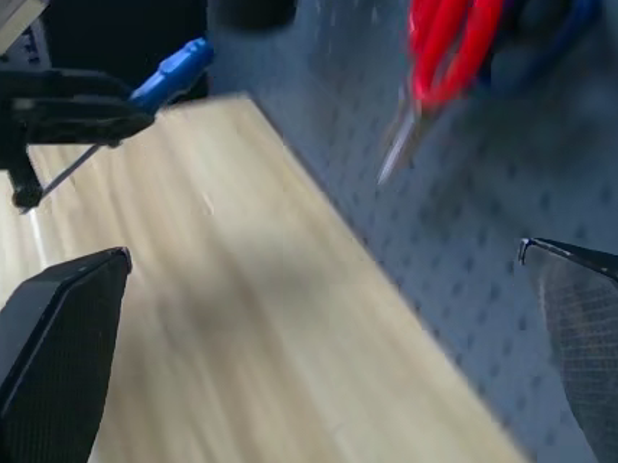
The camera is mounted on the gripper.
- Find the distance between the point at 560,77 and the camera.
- 24.9 centimeters
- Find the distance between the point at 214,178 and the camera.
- 52.2 centimeters
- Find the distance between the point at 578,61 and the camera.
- 23.9 centimeters
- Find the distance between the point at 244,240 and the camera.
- 46.7 centimeters
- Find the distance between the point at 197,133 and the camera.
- 57.5 centimeters
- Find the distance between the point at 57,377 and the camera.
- 7.4 centimeters
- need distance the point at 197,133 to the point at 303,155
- 12.1 centimeters
